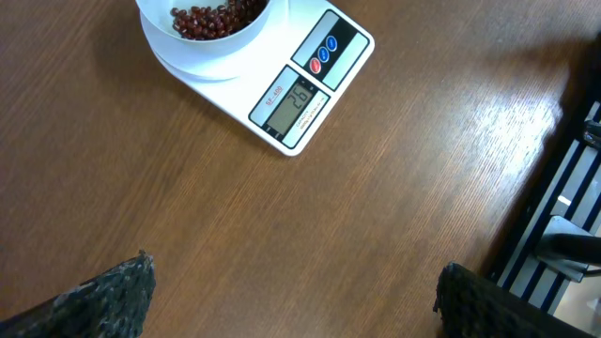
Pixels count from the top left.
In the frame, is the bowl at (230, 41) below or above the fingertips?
Above.

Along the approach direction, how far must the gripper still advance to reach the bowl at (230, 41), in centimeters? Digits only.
20

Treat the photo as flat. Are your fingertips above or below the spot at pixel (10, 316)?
Above.

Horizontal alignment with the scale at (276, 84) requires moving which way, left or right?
left

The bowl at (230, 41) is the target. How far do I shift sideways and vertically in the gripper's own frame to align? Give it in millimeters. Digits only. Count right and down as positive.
(-58, -57)

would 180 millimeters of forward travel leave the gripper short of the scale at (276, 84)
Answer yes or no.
Yes.

